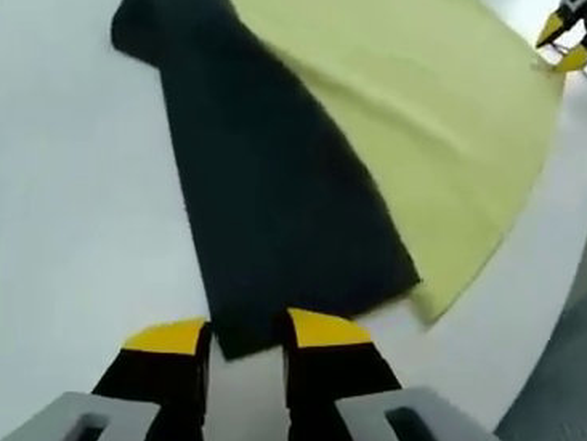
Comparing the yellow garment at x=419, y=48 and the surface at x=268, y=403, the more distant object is the yellow garment at x=419, y=48.
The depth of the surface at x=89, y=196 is 13.9cm.
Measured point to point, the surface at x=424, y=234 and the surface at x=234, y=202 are 9.6cm apart.
